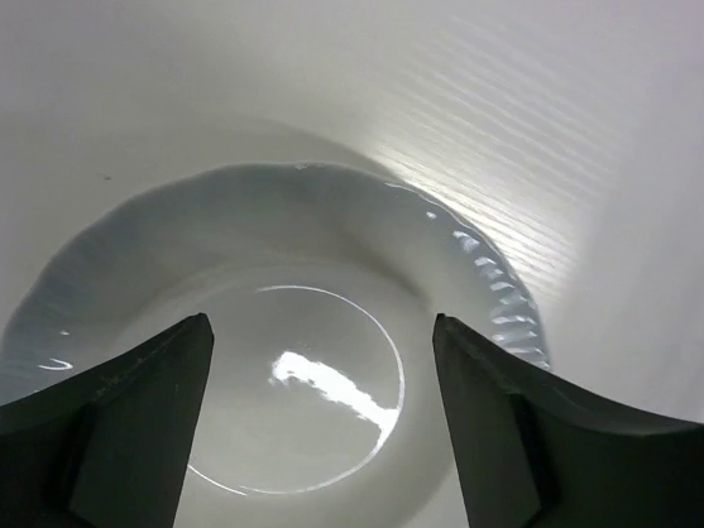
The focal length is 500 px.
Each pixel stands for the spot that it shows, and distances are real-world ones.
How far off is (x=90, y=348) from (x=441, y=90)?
6.05 inches

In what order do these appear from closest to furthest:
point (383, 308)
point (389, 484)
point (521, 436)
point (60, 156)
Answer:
point (521, 436) → point (60, 156) → point (383, 308) → point (389, 484)

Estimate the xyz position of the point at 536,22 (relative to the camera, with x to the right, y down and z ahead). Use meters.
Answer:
(0.062, -0.081, 0.166)

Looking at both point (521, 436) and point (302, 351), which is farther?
point (302, 351)

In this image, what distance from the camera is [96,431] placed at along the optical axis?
0.260ft

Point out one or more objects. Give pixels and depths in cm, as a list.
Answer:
- translucent whitish plate (274,233): 17.4 cm

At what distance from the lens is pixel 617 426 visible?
65 millimetres

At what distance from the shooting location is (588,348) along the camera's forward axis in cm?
20.3

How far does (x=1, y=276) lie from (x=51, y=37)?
80mm

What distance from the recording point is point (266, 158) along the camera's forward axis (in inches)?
6.54

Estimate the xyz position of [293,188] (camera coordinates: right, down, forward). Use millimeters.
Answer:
(-20, -26, 170)

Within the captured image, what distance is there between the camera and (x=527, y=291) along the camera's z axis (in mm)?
193

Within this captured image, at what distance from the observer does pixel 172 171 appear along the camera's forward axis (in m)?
0.163

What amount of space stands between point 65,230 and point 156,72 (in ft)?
0.200

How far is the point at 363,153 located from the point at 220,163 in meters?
0.048

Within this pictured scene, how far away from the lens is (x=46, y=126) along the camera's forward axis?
0.154 metres

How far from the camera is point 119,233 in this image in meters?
0.166

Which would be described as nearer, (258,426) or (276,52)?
(276,52)
